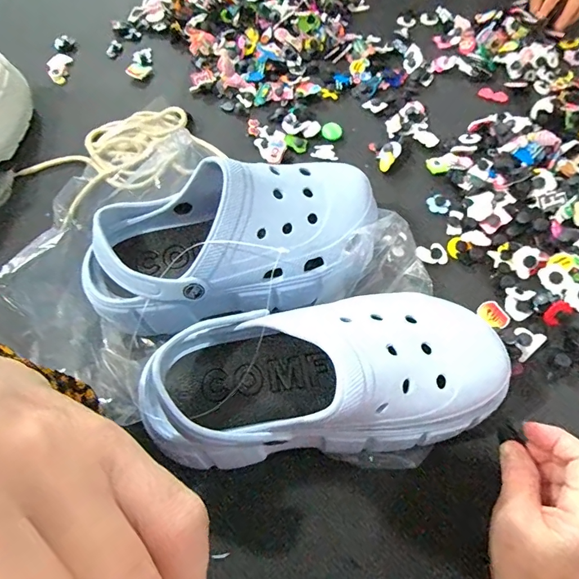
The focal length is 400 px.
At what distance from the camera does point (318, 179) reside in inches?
13.82

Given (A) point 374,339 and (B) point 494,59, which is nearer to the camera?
(A) point 374,339

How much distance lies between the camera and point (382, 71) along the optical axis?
0.542 meters

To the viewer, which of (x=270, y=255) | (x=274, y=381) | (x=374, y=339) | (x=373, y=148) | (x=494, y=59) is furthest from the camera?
(x=494, y=59)

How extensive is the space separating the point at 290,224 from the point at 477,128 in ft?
1.001

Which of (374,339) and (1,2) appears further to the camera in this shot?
(1,2)

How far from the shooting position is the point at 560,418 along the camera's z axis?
31.9 cm

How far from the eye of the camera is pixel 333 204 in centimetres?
34.3

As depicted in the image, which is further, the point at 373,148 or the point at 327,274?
the point at 373,148

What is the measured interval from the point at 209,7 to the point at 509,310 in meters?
0.611

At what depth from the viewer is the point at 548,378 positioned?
13.33 inches

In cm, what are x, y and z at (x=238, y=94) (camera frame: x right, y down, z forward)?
(-6.7, -25.6, 52.8)

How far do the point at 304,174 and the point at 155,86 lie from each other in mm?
336

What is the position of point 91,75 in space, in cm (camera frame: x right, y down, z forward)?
(-28.8, -31.3, 58.6)

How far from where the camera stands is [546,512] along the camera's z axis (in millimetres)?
248

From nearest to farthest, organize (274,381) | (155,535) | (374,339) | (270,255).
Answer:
(155,535) → (374,339) → (274,381) → (270,255)

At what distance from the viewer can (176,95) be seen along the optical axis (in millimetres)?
536

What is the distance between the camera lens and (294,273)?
0.334m

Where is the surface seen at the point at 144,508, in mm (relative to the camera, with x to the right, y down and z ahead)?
(-36, 54, 98)

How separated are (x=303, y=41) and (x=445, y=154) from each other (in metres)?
0.287

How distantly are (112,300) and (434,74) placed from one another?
504mm

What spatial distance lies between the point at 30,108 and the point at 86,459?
578 mm

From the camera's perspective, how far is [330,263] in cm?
33.7
